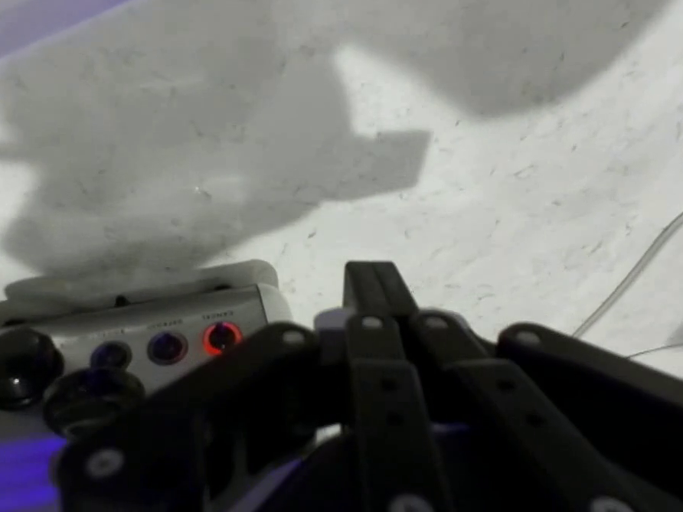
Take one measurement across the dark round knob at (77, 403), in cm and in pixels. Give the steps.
Physical size ≈ 3.2 cm
Endpoints: (44, 419), (135, 376)
Apparent size = √((135 - 44)² + (419 - 376)²) = 101 px
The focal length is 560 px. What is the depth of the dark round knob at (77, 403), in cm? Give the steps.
Depth = focal length · physical size / apparent size = 560 · 3.2 / 101 = 17.7 cm
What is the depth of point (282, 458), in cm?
11.8
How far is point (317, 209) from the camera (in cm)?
25.9
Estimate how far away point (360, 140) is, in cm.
23.7
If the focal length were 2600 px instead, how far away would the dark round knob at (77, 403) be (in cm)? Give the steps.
Depth = focal length · physical size / apparent size = 2600 · 3.2 / 101 = 82.4 cm
